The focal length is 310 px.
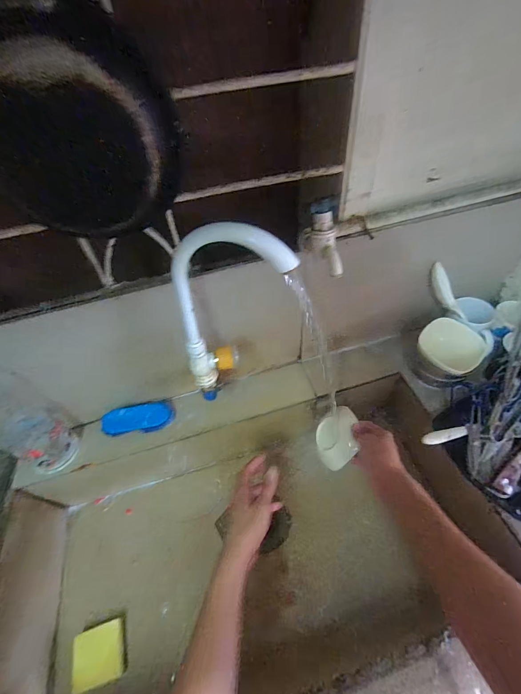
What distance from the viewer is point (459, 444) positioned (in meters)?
0.533

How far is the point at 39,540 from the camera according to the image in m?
0.592

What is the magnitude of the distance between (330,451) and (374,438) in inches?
4.07

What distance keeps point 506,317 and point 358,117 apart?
0.483 metres

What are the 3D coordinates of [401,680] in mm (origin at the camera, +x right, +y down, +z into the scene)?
(171, 405, 379)

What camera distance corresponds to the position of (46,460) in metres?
0.553

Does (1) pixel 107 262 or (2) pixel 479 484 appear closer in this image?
(1) pixel 107 262

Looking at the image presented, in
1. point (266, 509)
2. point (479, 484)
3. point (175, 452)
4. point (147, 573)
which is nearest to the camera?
point (266, 509)

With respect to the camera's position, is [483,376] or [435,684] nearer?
[435,684]

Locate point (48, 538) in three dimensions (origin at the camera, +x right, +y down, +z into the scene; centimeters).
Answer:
(-41.5, 37.5, 61.1)

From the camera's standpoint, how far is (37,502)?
62.6cm

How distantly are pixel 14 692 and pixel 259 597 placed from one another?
38.0 centimetres

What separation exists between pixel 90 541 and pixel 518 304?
38.56 inches

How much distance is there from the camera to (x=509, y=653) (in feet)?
0.955

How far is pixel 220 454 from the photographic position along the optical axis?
0.759m

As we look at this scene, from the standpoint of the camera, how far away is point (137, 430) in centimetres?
61.0

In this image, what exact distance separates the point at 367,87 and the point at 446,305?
406 millimetres

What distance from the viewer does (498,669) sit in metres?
0.292

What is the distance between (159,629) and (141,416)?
0.381 meters

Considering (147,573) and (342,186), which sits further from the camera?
(147,573)

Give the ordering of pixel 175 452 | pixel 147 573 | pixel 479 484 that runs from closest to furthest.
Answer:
1. pixel 479 484
2. pixel 147 573
3. pixel 175 452

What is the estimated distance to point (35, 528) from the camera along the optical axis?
0.594m

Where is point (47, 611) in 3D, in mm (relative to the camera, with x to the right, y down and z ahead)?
(-374, 465, 549)
